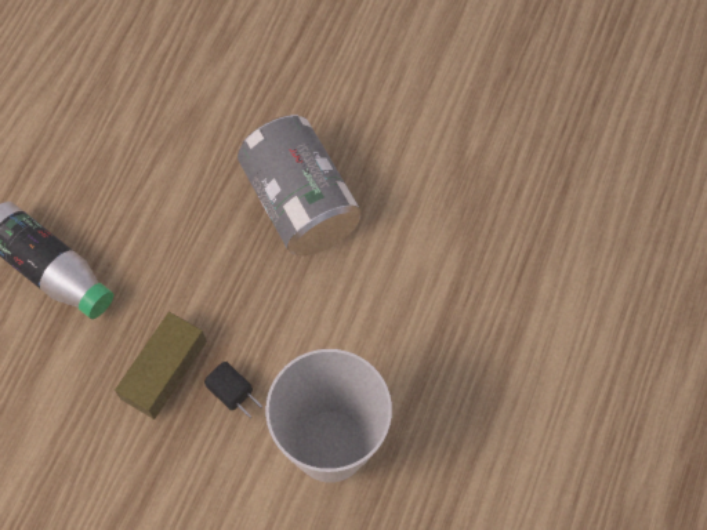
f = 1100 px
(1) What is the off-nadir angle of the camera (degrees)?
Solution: 22
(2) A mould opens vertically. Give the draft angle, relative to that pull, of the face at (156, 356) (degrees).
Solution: 90
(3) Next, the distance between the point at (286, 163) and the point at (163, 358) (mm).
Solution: 199
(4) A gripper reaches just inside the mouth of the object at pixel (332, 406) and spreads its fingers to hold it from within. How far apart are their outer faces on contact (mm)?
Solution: 90
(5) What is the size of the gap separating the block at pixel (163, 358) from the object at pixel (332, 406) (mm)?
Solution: 107
